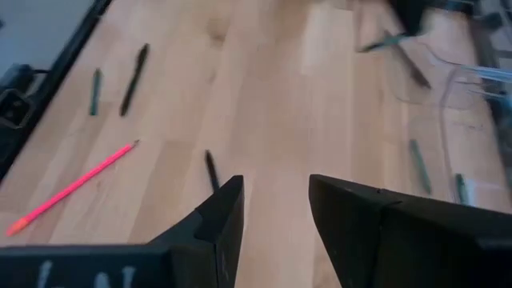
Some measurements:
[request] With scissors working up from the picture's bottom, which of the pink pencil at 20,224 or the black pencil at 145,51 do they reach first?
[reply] The pink pencil.
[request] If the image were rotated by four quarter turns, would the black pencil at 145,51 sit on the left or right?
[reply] Left.
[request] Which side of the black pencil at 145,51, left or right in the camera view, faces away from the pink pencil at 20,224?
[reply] Right.
